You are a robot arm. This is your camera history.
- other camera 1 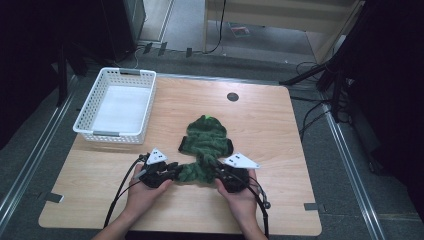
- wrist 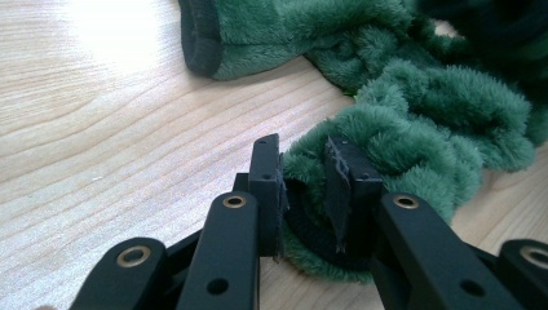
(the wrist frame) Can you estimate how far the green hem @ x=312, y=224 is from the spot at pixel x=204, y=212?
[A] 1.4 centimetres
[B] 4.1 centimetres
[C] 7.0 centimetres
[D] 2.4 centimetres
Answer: [B] 4.1 centimetres
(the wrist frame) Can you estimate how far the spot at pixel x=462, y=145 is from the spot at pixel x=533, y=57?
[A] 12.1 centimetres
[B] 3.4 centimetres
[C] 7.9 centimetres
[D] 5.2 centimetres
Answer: [D] 5.2 centimetres
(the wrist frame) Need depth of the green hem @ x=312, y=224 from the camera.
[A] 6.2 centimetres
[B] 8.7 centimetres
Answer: [B] 8.7 centimetres
